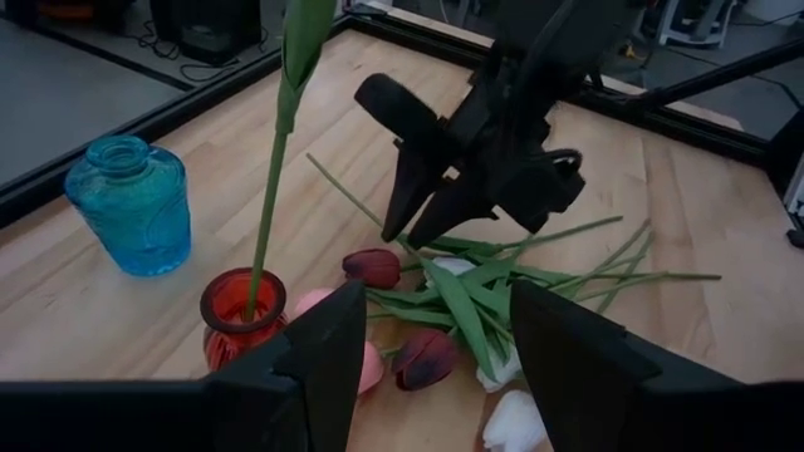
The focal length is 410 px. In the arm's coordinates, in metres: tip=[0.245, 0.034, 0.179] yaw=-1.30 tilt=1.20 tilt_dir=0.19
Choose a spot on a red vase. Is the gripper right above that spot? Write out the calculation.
Red vase: pixel (245, 319)
Going straight down, the gripper lands: below the image
Offset right in the image ≈ -0.070 m
Offset up in the image ≈ 0.047 m
Image right, in the arm's axes = (cos(yaw), sin(yaw)) = (cos(-1.30), sin(-1.30)) = (0.267, -0.964)
Image up, in the arm's axes = (-sin(yaw), cos(yaw)) = (0.964, 0.267)
Move = offset right · image right + offset up · image up = -0.070 · (0.267, -0.964) + 0.047 · (0.964, 0.267) = (0.027, 0.080) m
New position = tip + move = (0.245, 0.034) + (0.027, 0.080) = (0.272, 0.114) m
Distance to move = √(0.027² + 0.080²) = 0.084 m
Lined up (within 0.02 m)? 0.084 ≥ 0.02, so no
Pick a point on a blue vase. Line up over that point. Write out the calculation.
Blue vase: pixel (130, 200)
Going straight down, the gripper lands: below the image
Offset right in the image ≈ -0.170 m
Offset up in the image ≈ 0.139 m
Image right, in the arm's axes = (cos(yaw), sin(yaw)) = (cos(-1.30), sin(-1.30)) = (0.267, -0.964)
Image up, in the arm's axes = (-sin(yaw), cos(yaw)) = (0.964, 0.267)
Move = offset right · image right + offset up · image up = -0.170 · (0.267, -0.964) + 0.139 · (0.964, 0.267) = (0.089, 0.201) m
New position = tip + move = (0.245, 0.034) + (0.089, 0.201) = (0.334, 0.235) m
Distance to move = √(0.089² + 0.201²) = 0.220 m
Lined up already (within 0.02 m)? 0.220 ≥ 0.02, so no
